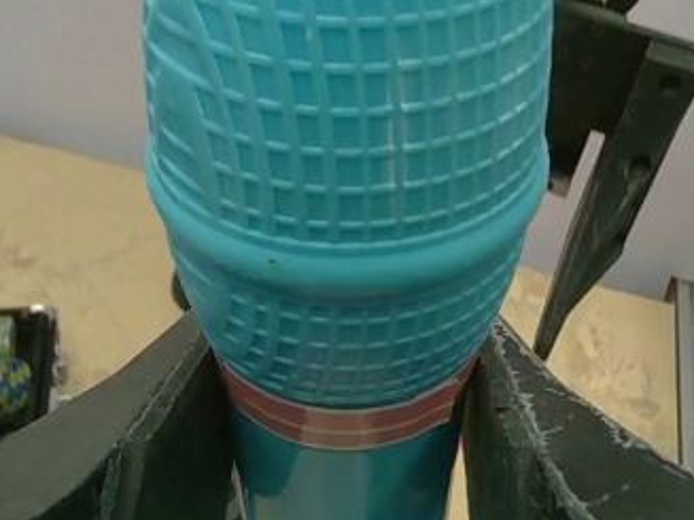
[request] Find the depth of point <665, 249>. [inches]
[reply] Roughly 33 in from the viewpoint.
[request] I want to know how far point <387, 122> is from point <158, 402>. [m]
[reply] 0.04 m or so.
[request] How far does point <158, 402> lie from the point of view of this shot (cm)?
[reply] It's about 10 cm away.
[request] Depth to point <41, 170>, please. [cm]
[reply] The depth is 90 cm.
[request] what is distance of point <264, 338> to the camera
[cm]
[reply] Approximately 10 cm.
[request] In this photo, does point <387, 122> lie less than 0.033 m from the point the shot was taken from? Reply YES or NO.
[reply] NO.
